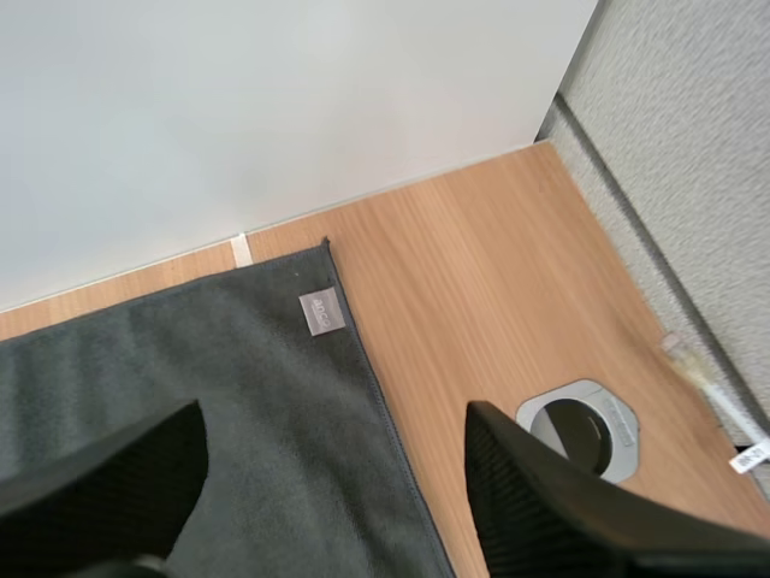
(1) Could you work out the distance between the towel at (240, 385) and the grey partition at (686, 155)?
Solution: ~31.9 cm
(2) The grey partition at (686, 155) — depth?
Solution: ~27.9 cm
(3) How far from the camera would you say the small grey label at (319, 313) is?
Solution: ~33.2 cm
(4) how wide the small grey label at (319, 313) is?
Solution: ~2.4 cm
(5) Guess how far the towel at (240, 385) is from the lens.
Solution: ~31.5 cm
